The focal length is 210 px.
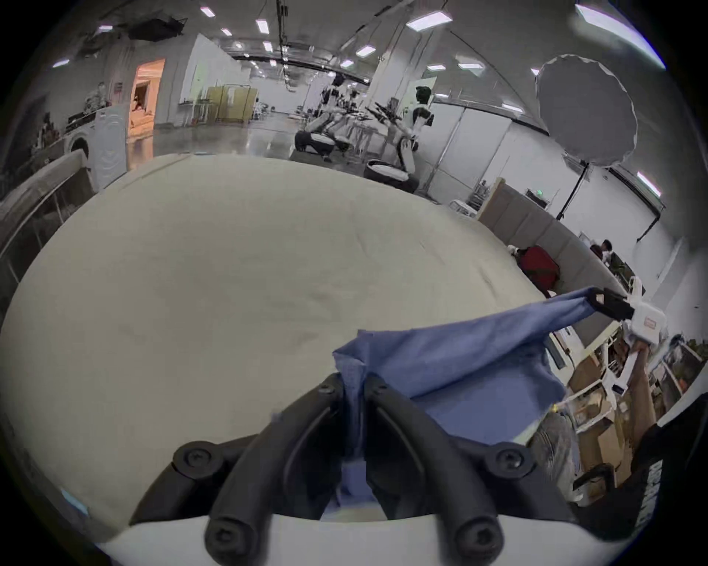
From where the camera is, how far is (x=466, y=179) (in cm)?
249.6

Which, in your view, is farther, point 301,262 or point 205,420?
point 301,262

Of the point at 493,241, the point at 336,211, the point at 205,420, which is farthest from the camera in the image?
the point at 493,241

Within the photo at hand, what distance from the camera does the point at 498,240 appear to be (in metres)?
1.14

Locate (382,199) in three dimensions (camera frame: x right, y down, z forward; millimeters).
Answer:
(114, -341, 796)

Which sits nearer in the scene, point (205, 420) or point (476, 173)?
point (205, 420)

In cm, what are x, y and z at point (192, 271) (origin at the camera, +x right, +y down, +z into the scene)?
(-24.9, -1.8, 26.0)

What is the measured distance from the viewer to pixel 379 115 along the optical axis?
2004mm

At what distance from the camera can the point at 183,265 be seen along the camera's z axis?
26.1cm

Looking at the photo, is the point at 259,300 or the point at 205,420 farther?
the point at 259,300

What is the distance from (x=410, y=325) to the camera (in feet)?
1.08

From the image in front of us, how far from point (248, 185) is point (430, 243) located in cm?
58.4

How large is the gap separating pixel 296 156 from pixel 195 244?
3.32 metres

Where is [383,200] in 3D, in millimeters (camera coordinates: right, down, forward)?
(117, -329, 783)

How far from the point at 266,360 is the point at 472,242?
91.1cm

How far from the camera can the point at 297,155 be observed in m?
3.00

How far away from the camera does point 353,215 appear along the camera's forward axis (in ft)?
1.89

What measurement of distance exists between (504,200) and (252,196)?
145.0 cm

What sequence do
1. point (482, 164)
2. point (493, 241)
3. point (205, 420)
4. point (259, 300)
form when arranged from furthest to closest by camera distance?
point (482, 164) → point (493, 241) → point (259, 300) → point (205, 420)

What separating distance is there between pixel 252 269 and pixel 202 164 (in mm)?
667

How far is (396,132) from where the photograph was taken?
2.08 m

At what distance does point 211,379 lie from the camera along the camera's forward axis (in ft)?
0.57

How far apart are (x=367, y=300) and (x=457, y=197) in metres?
3.10
